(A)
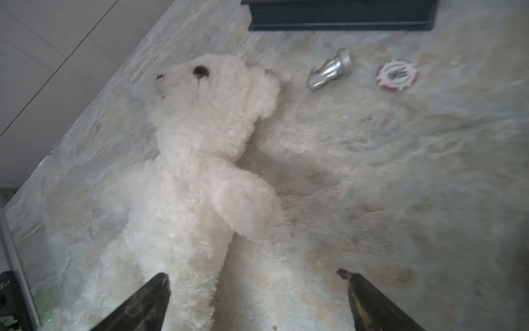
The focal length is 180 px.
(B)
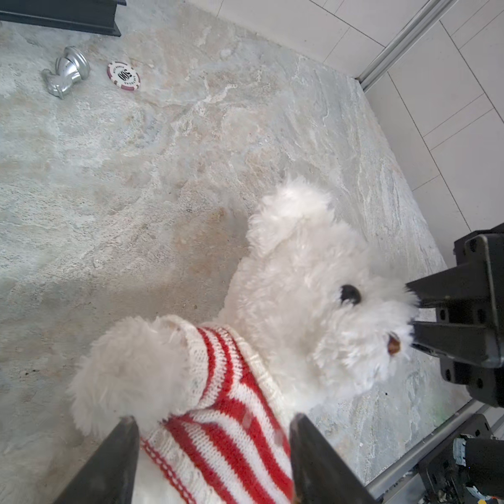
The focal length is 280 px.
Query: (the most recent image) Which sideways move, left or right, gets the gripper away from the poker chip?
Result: Right
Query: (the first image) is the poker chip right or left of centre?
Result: Right
